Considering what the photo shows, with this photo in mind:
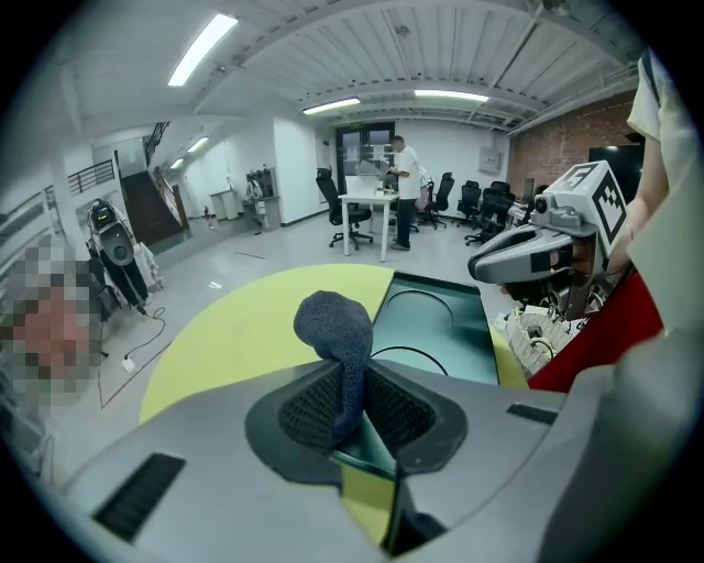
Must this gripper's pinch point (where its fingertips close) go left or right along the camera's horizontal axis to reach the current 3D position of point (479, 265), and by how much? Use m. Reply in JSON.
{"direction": "right", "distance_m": 0.120}

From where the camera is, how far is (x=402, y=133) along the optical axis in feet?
12.253

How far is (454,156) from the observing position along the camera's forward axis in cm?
349.3

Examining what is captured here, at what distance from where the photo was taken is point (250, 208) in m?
3.398

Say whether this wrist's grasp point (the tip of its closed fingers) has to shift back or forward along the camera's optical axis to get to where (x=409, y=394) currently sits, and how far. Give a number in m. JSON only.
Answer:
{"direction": "back", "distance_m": 0.037}

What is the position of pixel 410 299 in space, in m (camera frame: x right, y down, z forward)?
(0.083, 0.029, 0.219)

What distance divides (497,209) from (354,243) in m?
2.425

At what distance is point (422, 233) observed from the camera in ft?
10.218

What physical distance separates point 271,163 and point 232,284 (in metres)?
2.868

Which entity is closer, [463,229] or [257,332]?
[257,332]

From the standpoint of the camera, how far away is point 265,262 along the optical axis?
212.8cm

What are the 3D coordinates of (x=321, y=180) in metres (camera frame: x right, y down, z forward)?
(-0.384, -1.344, 2.098)

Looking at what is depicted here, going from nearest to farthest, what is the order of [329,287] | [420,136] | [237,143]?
1. [329,287]
2. [237,143]
3. [420,136]

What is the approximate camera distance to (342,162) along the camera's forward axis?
4846 millimetres

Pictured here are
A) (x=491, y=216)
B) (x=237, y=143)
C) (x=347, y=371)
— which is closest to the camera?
(x=347, y=371)

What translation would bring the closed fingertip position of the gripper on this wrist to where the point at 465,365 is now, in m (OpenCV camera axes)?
(0.104, 0.031, 0.021)

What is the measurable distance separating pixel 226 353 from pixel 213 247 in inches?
143.19

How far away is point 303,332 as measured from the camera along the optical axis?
100 millimetres

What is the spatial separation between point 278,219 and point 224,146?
107.49 inches

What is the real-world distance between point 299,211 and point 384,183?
2.584 metres

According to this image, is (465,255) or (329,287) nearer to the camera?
(329,287)

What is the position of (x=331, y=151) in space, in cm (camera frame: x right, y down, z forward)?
(-55.8, -395.8, 445.0)

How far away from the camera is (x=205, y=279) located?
178.9 centimetres

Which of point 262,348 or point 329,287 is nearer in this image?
point 262,348

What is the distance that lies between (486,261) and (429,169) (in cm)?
530.1

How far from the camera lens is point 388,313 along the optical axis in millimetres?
197

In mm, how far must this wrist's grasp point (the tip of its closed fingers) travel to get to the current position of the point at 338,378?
27
